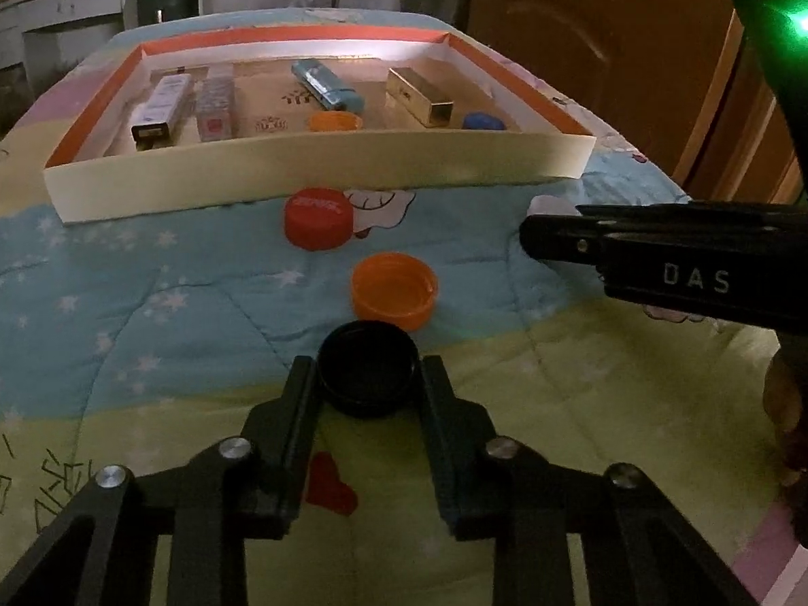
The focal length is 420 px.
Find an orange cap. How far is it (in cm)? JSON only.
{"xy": [395, 290], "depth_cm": 14.6}
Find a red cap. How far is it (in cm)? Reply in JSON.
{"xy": [315, 213], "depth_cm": 17.1}
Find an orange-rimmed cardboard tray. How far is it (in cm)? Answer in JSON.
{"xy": [93, 182], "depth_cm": 15.7}
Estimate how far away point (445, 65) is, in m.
0.361
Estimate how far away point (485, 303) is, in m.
0.157
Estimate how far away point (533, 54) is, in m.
0.803
